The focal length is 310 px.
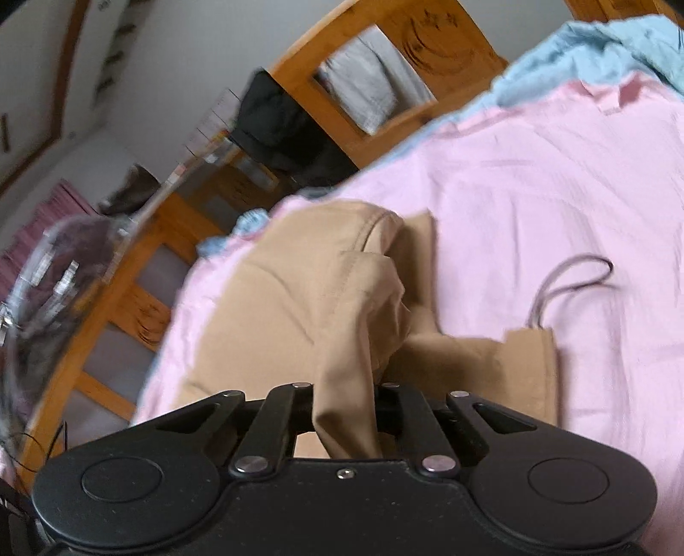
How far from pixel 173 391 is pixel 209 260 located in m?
0.372

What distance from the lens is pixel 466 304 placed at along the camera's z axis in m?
0.218

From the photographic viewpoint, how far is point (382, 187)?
0.400 m

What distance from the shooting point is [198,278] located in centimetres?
70.8

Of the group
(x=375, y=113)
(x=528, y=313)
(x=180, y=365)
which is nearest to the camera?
(x=528, y=313)

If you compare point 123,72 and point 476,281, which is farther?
point 123,72

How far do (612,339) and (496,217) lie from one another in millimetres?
144

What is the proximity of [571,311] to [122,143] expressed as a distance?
3.948 m

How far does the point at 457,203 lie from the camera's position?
0.940 ft

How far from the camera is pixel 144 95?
212.3 cm

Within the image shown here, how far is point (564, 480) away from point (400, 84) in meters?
0.918

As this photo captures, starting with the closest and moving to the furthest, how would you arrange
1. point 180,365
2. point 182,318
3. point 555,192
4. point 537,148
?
1. point 555,192
2. point 537,148
3. point 180,365
4. point 182,318

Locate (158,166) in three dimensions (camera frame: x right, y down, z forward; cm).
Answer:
(-200.9, -135.2, 281.6)

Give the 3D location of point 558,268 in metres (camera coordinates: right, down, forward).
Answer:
(0.136, -0.016, 0.175)

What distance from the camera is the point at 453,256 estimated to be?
0.255 meters

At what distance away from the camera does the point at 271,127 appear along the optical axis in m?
0.759

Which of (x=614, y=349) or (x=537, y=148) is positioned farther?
(x=537, y=148)

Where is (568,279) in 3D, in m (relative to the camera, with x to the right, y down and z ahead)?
(0.138, -0.009, 0.166)

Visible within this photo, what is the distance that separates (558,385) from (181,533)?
167 millimetres

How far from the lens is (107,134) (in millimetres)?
2491

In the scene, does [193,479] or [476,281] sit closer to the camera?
[193,479]

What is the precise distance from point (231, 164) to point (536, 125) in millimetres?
955

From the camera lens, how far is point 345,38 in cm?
35.9
